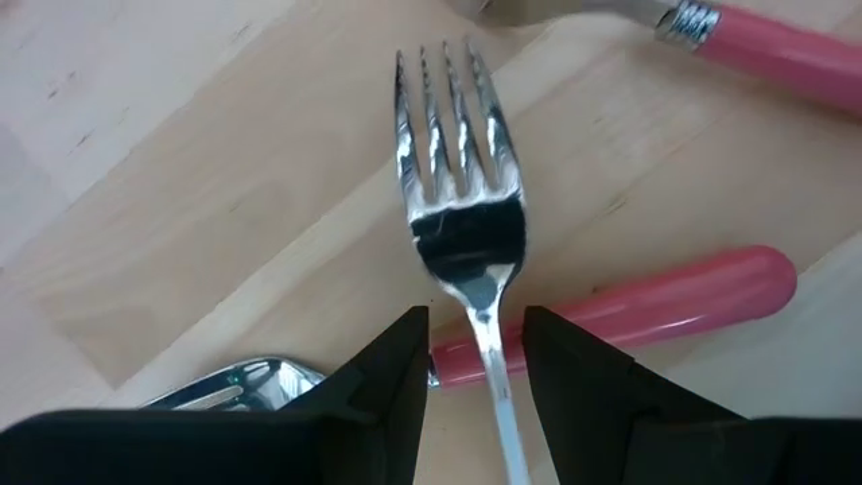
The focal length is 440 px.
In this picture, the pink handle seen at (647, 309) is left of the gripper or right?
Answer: Right.
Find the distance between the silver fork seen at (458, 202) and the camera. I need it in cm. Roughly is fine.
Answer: 9 centimetres.
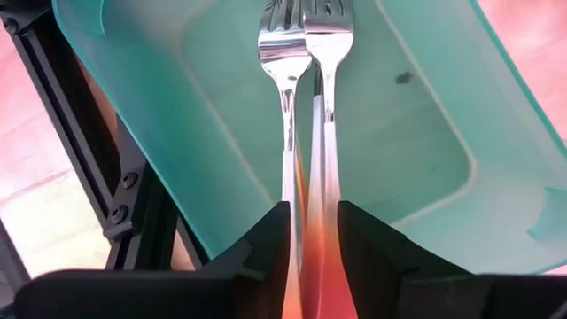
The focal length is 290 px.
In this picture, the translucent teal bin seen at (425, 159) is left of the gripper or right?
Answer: Right.
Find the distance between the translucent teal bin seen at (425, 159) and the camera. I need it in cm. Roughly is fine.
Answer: 16 centimetres.
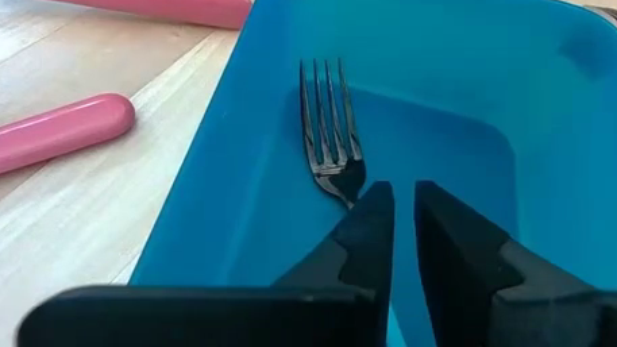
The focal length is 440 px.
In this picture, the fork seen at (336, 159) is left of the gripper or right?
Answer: Left.
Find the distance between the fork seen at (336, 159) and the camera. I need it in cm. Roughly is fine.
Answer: 17 centimetres.
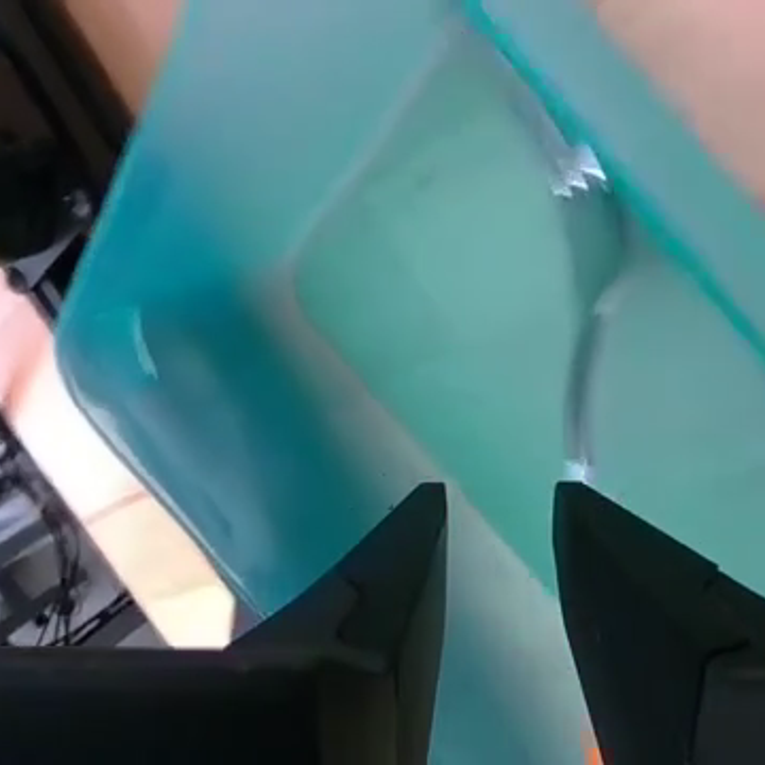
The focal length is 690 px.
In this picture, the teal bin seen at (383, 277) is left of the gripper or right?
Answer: Left.
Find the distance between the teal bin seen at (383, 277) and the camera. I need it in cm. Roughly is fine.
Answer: 18 centimetres.
